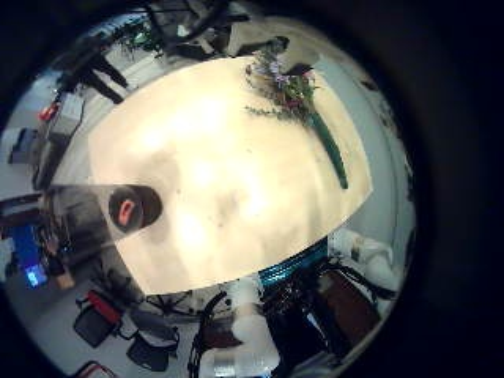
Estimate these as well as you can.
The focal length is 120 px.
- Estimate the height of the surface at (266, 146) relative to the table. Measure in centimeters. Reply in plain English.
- It's 0.0 cm up.
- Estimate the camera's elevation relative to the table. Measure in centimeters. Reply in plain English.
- The camera is at 31.0 cm.
